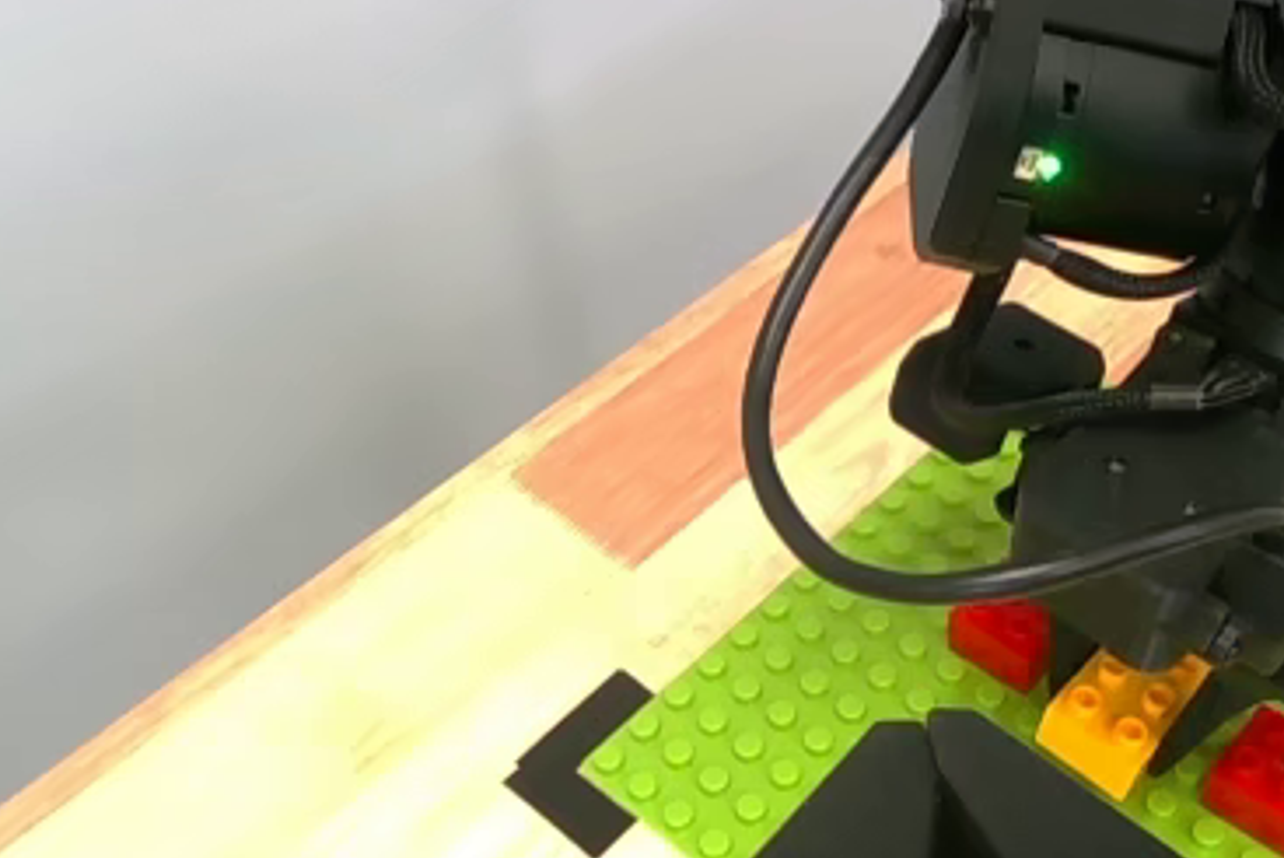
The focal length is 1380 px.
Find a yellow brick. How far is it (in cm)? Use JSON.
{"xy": [1103, 730], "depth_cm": 41.0}
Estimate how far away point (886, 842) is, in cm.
7.9
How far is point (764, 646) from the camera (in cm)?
47.3
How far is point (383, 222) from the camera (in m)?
1.11
